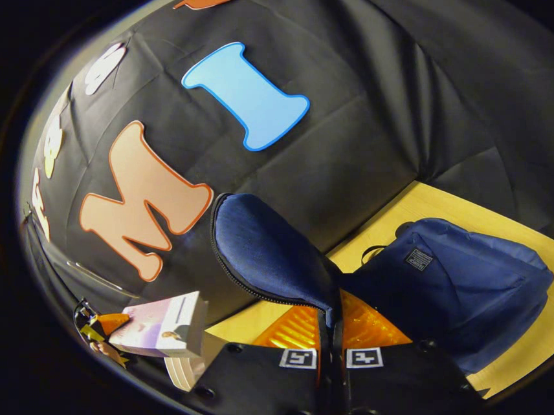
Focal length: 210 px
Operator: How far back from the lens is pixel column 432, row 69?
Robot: Pixel column 432, row 69 sits about 0.267 meters away.
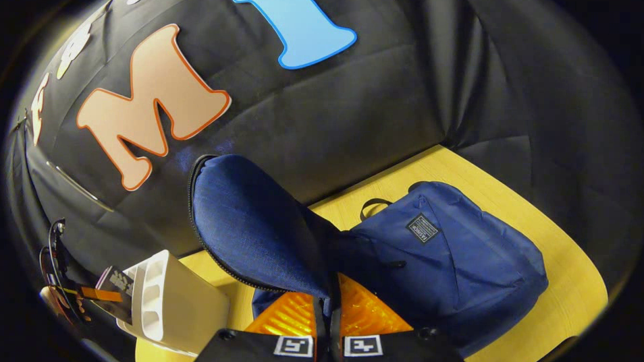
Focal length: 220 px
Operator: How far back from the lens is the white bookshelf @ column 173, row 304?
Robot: The white bookshelf @ column 173, row 304 sits about 0.235 meters away.
